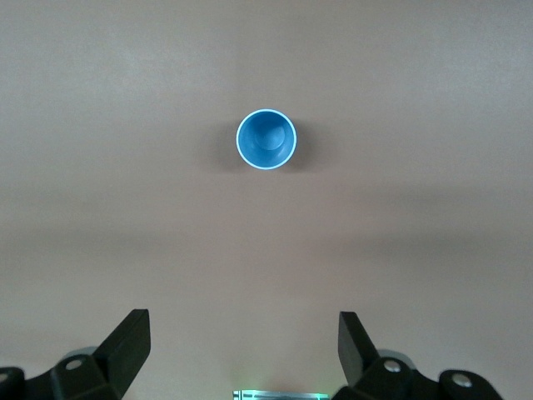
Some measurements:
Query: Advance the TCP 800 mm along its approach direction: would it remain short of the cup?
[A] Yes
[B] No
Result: [B] No
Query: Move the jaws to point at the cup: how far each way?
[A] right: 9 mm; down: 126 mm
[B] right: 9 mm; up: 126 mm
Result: [B] right: 9 mm; up: 126 mm
